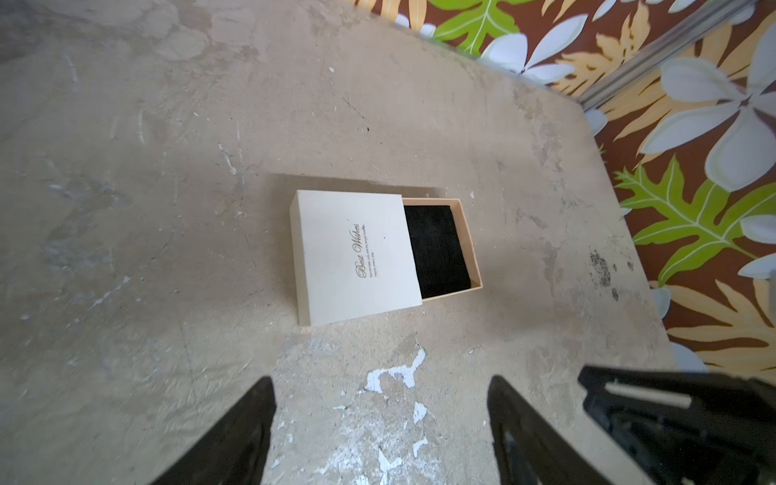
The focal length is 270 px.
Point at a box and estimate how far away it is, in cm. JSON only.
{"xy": [357, 233], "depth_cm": 21.0}
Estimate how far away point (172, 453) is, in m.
0.16
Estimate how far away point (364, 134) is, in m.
0.29
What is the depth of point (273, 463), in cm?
17.6
